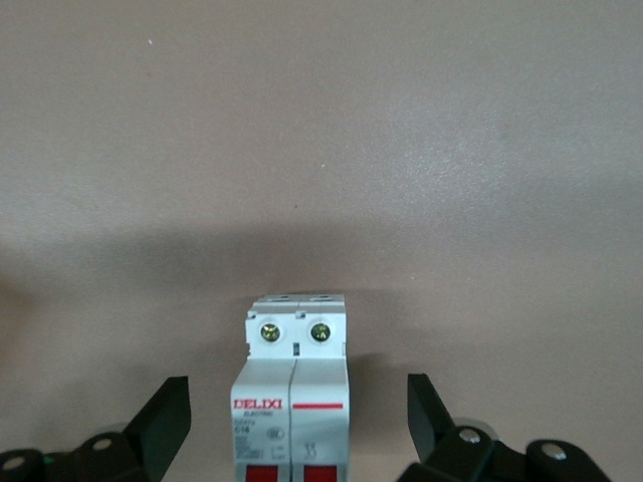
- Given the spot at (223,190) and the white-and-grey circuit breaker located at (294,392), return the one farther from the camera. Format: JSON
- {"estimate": "spot at (223,190)"}
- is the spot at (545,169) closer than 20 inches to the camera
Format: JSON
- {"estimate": true}
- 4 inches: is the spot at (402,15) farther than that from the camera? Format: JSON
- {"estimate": true}
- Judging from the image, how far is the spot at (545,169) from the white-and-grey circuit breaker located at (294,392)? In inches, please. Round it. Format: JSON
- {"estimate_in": 6}
